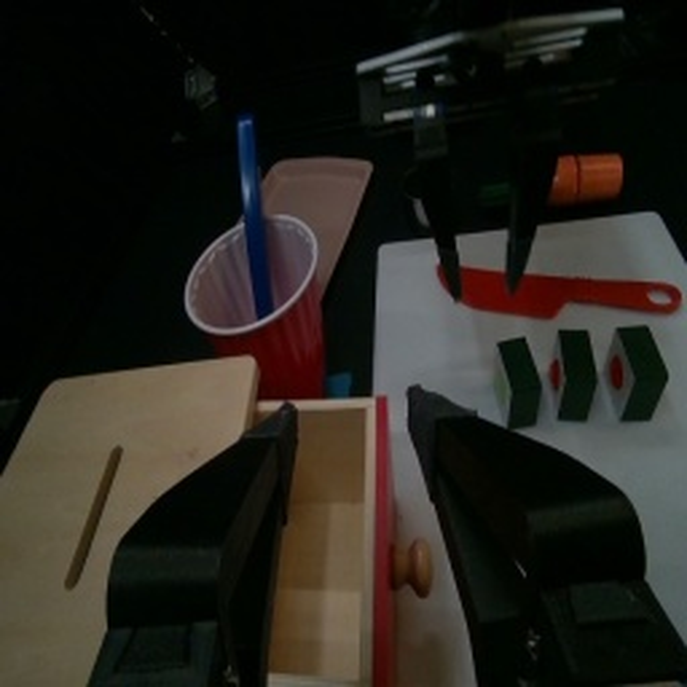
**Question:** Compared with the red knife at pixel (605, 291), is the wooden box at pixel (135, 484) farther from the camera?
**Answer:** no

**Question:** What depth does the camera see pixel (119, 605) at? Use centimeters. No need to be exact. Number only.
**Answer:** 7

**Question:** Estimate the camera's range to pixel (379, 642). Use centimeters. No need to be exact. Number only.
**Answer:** 16

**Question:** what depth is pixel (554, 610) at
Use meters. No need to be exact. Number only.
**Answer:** 0.07

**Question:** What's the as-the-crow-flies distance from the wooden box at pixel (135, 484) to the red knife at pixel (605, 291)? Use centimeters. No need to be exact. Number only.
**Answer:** 34

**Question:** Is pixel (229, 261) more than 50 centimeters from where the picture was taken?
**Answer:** no

